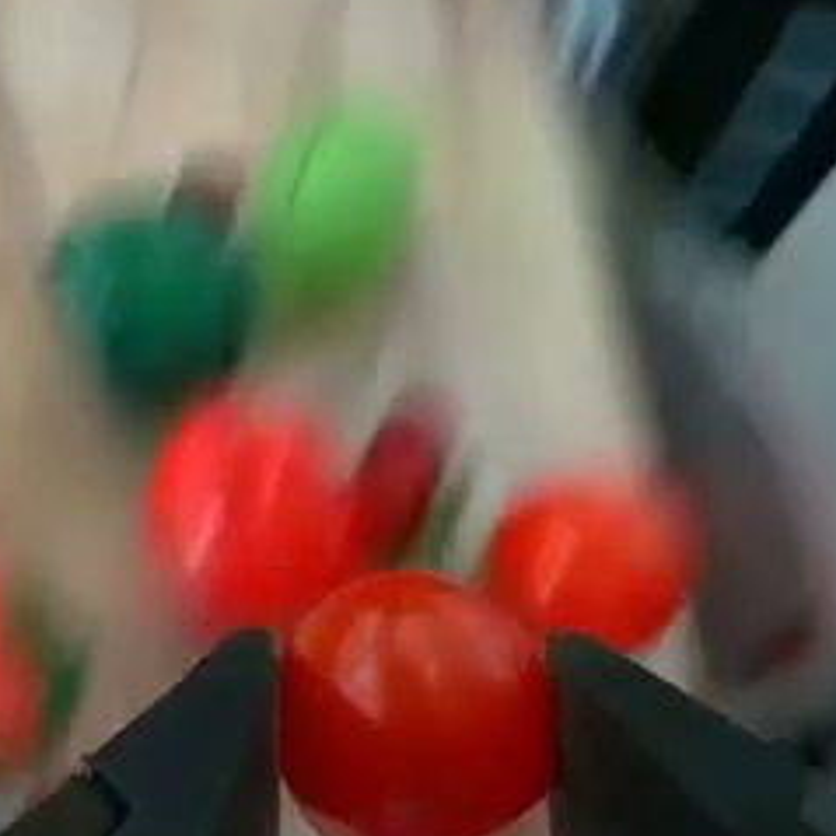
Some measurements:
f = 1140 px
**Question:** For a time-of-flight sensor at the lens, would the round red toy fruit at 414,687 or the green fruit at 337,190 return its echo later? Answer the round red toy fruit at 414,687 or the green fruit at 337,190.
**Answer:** the green fruit

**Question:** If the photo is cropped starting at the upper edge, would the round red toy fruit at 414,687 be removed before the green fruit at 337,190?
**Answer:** no

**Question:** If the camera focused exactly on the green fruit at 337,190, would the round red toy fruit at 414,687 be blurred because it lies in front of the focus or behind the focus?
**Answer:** in front of the focus

